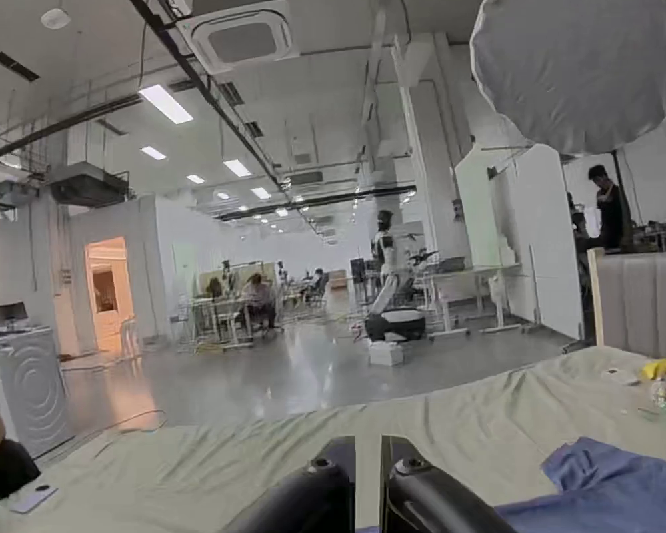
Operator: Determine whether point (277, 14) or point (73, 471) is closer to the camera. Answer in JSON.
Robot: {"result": "point (73, 471)"}
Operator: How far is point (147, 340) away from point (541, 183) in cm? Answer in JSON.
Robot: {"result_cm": 689}
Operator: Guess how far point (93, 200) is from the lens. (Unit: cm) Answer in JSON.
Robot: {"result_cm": 659}
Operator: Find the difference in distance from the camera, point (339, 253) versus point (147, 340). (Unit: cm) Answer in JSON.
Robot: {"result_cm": 143}
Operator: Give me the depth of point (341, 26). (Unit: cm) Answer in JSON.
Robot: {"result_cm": 579}
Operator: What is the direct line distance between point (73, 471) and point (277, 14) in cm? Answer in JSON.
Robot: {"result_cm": 352}
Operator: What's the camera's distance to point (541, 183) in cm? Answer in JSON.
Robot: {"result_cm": 298}
